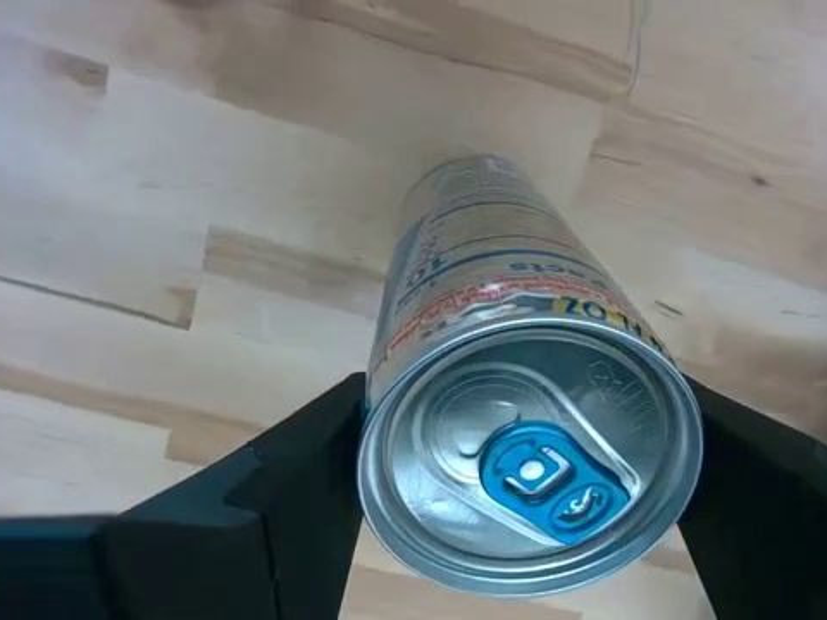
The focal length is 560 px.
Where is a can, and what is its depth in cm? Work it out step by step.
Pixel: (531, 455)
Endpoints: (371, 361), (693, 398)
Size in the image = sqrt((693 - 371)**2 + (398 - 361)**2) = 324 px
Actual size ~ 5.0 cm
Distance = focal length * actual size / size in the image = 560 * 5.0 / 324 = 8.6 cm
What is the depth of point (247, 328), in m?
0.22
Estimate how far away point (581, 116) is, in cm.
21.0
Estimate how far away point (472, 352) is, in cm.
8.1
